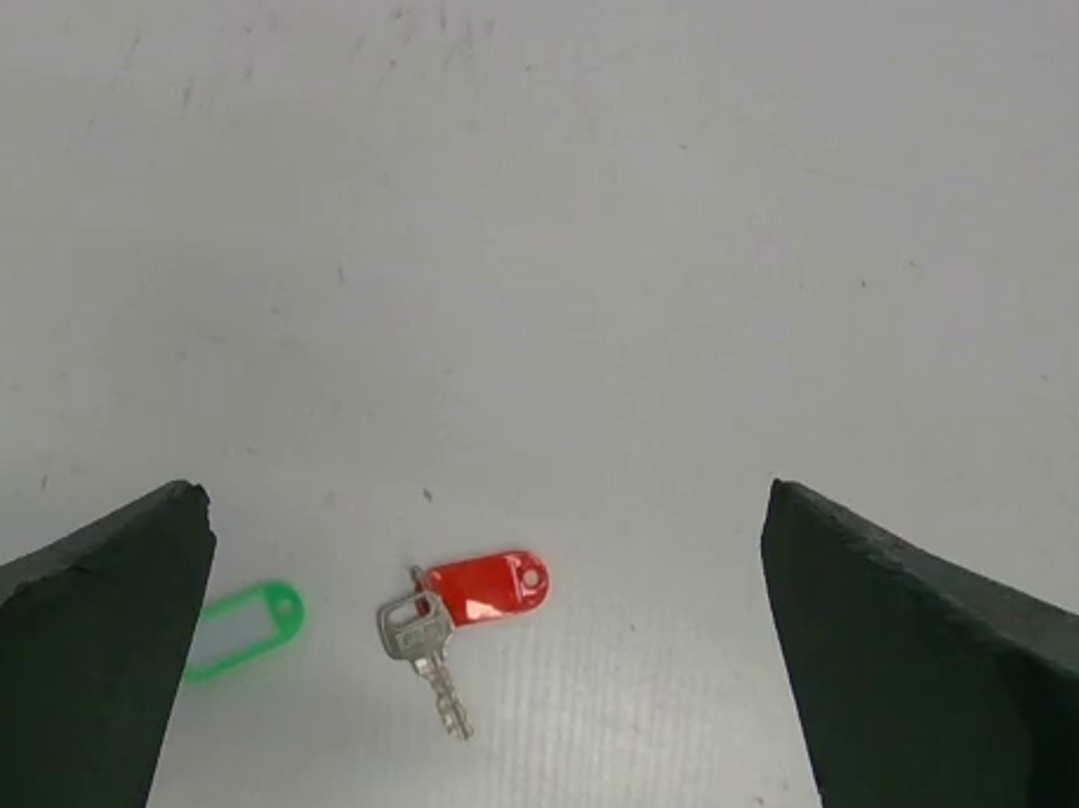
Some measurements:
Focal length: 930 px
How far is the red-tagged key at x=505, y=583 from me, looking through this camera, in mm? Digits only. 332
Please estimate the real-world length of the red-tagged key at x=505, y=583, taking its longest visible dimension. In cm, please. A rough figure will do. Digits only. 4
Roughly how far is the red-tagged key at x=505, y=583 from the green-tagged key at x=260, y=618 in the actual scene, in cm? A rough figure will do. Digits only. 9
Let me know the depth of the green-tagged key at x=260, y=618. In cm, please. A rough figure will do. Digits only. 32
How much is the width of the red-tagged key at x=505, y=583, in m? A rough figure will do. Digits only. 0.02
